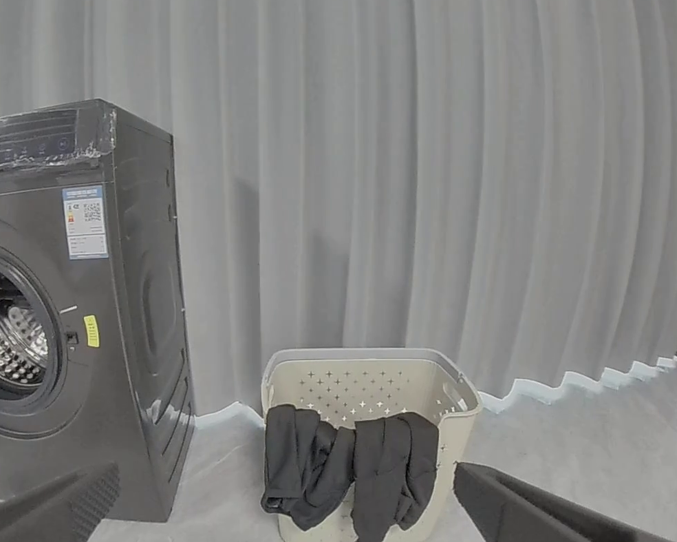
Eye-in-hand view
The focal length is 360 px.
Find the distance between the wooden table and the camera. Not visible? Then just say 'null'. null
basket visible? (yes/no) yes
